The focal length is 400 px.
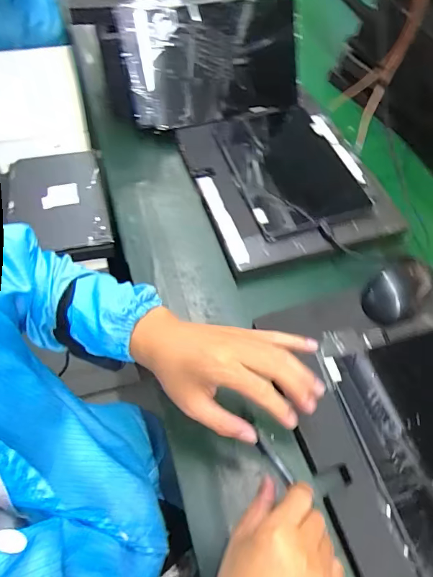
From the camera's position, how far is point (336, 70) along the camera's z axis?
0.765 m

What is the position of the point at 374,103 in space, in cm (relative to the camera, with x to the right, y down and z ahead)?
(24.3, -28.4, 61.7)

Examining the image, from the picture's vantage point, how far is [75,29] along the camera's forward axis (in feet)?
2.949

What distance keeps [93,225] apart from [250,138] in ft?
0.982

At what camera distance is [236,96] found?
660 mm

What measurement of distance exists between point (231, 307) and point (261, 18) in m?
0.456

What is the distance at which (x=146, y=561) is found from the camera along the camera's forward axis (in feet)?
1.405

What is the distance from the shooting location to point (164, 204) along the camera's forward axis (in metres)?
0.613

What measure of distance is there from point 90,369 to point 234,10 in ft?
2.543

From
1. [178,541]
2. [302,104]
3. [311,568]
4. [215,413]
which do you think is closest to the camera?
[311,568]

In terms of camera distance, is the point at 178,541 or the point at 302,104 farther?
the point at 302,104

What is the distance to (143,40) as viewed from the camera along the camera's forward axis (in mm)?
608

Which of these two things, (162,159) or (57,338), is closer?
(57,338)

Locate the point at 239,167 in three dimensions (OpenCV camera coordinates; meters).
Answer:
(0.034, -0.177, 0.593)

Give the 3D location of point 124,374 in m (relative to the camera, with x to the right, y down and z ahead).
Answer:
(-0.235, 0.222, 1.027)

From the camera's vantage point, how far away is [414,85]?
26.55 inches

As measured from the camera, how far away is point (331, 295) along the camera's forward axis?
0.506 meters

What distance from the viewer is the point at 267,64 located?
0.654 meters

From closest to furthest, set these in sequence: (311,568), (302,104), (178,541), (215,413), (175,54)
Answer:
(311,568) < (215,413) < (178,541) < (175,54) < (302,104)

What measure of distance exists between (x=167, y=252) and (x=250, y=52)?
351 millimetres

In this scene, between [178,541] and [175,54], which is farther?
[175,54]

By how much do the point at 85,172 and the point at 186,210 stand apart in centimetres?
26.7

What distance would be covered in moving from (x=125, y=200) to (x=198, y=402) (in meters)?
0.364
